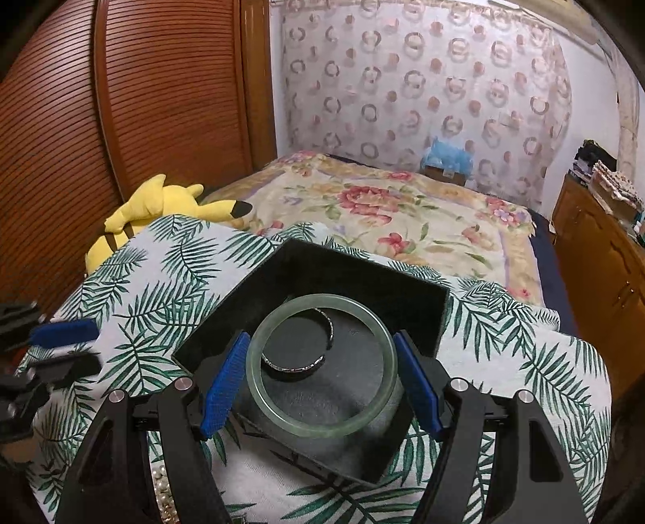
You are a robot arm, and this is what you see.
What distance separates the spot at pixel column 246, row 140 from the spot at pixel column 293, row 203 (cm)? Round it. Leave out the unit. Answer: 54
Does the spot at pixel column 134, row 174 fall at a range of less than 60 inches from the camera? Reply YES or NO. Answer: YES
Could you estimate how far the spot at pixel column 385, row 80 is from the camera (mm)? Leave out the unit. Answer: 1375
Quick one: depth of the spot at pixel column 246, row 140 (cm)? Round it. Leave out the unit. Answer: 115
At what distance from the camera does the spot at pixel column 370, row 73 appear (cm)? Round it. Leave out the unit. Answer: 138
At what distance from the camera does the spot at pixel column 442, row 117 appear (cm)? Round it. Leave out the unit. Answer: 138
